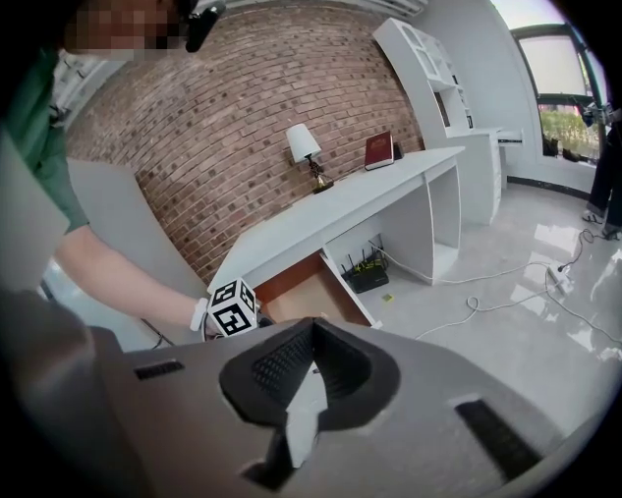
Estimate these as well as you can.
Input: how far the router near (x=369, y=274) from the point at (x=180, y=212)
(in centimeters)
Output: 132.2
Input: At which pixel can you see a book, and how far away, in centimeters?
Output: (x=380, y=150), 64.6 centimeters
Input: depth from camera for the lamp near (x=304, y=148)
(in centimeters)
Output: 66.3
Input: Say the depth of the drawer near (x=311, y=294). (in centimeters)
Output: 52.1
